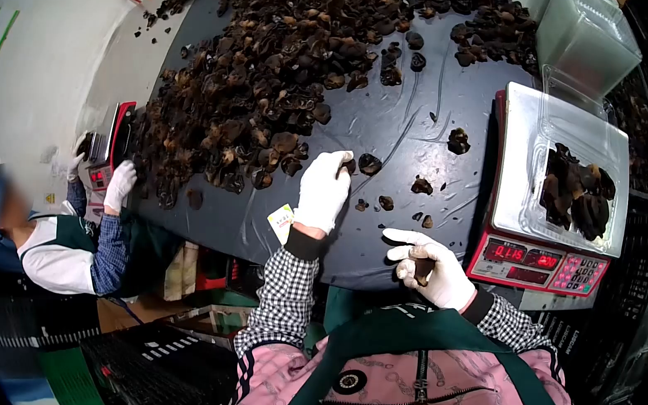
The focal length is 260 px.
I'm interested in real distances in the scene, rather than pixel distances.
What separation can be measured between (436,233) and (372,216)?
11.6cm

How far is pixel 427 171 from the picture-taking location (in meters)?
0.412

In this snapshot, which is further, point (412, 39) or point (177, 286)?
point (177, 286)

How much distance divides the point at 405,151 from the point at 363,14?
12.03 inches

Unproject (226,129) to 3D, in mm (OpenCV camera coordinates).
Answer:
(-198, -143, 472)

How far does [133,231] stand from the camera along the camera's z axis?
0.722 metres

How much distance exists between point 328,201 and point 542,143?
335 mm

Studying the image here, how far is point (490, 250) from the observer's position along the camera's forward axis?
0.318 m

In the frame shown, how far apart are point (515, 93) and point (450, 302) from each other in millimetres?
324

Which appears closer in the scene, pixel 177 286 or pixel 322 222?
pixel 322 222

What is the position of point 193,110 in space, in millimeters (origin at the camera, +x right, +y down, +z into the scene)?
(-284, -192, 472)

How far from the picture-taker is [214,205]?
54.5 centimetres

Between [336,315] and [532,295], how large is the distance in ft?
1.251

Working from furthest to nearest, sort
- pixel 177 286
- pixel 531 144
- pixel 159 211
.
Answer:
pixel 177 286
pixel 159 211
pixel 531 144

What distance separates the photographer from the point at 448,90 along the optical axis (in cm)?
40.5

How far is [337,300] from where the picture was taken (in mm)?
492

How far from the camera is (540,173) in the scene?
258mm

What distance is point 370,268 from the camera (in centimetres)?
43.5

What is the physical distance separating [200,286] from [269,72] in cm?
100.2

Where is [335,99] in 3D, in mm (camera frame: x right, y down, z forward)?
(23, -203, 475)

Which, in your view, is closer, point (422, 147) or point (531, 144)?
point (531, 144)

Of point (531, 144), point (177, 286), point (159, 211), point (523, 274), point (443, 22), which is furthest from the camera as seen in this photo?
point (177, 286)

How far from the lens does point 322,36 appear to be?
1.360 feet
